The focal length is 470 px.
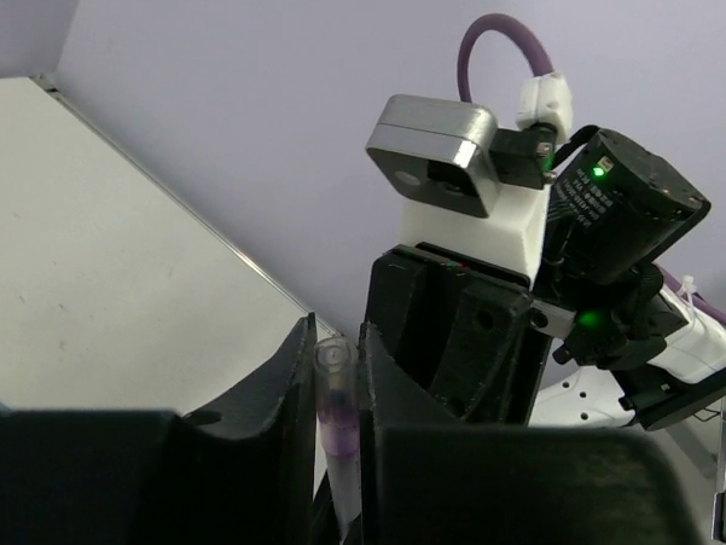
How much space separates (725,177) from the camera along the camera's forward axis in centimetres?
59.7

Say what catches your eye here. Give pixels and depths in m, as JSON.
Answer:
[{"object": "pale cap", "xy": [335, 387], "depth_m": 0.133}]

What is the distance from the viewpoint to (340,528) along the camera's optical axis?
0.17 m

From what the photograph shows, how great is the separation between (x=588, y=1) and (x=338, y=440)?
617mm

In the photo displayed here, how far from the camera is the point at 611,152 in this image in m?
0.21

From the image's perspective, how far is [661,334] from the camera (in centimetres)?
28.3

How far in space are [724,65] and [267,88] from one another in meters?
0.57

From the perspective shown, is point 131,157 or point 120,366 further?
point 131,157

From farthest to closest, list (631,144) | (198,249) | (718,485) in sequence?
(198,249), (718,485), (631,144)

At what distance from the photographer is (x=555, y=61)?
1.923ft

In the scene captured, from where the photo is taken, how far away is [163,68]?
0.70 m

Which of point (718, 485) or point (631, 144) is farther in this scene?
point (718, 485)

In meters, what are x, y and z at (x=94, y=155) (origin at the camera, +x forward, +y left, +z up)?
(0.679, 0.389, 0.170)

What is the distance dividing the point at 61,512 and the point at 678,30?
0.71 m

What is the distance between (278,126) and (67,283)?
0.36 meters

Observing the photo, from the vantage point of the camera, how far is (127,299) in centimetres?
55.9

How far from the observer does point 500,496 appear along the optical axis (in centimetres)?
3.0

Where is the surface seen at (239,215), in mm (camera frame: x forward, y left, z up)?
(781, 203, 94)
